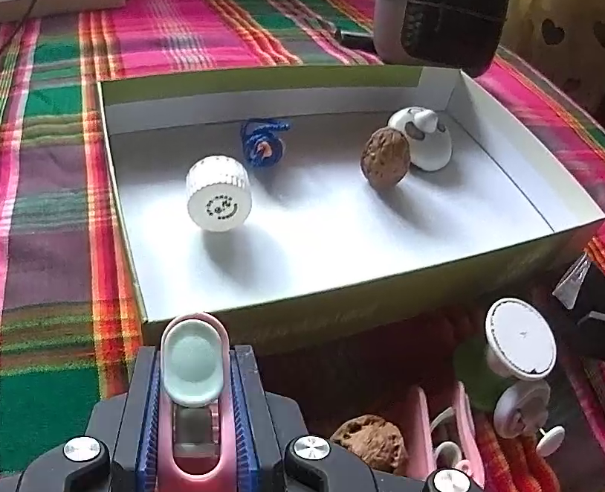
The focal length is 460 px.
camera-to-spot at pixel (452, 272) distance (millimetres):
167
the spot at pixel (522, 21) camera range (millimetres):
710
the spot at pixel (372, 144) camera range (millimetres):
224
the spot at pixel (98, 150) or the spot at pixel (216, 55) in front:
spot at pixel (98, 150)
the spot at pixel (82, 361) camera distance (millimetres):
142
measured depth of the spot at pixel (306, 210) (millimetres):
215
